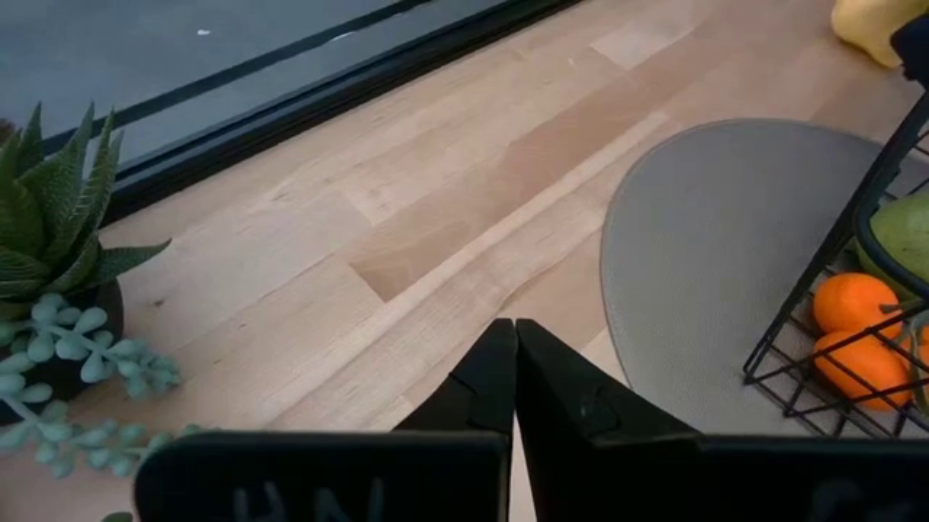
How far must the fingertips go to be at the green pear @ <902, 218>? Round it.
~30 cm
